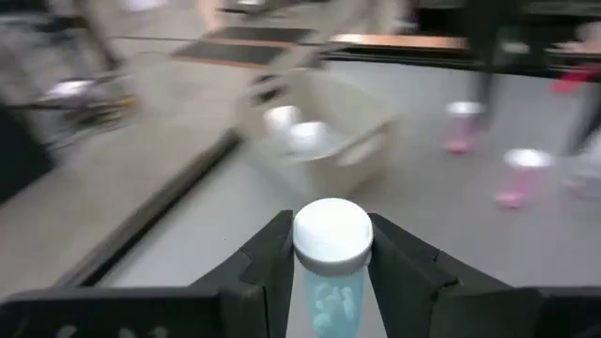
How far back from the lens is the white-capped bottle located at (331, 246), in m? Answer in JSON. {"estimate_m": 0.091}
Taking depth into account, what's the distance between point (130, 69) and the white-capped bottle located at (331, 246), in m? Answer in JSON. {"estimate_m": 3.532}
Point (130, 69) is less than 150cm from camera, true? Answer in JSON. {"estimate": false}
